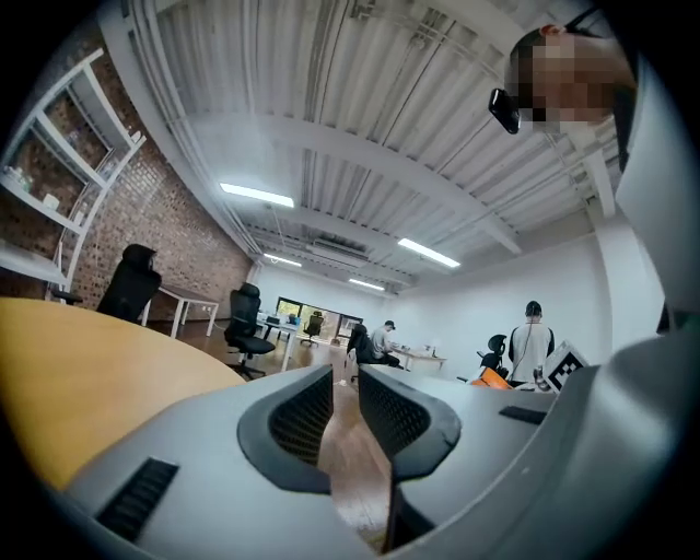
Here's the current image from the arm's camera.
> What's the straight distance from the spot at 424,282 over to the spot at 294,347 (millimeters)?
4104 millimeters
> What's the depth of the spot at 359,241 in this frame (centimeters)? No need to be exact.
318 centimeters
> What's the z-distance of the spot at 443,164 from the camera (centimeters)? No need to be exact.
153 centimeters
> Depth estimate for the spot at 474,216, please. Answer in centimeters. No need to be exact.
178 centimeters
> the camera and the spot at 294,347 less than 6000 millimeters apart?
Yes
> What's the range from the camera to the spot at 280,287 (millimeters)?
4989 millimeters
